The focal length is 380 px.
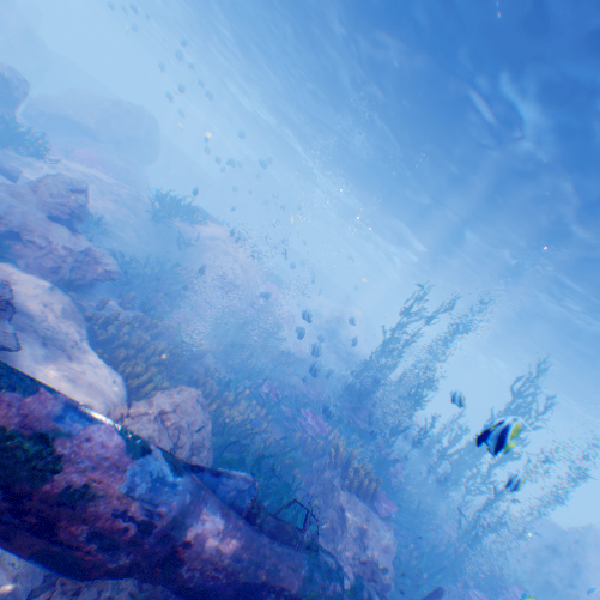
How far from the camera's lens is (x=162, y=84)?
219 ft

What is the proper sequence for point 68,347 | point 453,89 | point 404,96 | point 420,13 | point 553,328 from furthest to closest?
1. point 553,328
2. point 404,96
3. point 453,89
4. point 420,13
5. point 68,347

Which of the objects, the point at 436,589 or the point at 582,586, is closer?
the point at 436,589

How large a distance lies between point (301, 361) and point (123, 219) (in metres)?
12.0

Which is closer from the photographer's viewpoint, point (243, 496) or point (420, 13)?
point (243, 496)

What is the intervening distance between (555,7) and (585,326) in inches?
676

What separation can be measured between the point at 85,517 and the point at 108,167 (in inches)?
929

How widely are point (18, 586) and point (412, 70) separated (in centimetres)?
1719

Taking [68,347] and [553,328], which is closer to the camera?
[68,347]

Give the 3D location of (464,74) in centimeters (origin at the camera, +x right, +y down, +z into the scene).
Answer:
(538, -729, 1283)

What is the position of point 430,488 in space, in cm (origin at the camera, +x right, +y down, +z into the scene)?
(602, 868, 1689)

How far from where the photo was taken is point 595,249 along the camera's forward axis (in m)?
14.7

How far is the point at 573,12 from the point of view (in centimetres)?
880

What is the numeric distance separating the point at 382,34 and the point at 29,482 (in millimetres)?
16566

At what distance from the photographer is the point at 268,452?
363 inches

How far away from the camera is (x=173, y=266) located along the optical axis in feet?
50.6

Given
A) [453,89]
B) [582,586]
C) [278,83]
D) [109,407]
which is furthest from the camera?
[278,83]

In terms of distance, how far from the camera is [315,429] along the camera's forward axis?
38.2ft

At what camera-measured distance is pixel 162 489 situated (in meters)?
3.71

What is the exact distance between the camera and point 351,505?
883 centimetres

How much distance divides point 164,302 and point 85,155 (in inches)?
514

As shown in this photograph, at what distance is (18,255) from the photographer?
30.6ft

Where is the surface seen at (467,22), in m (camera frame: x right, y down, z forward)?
(4.75, -7.77, 11.15)
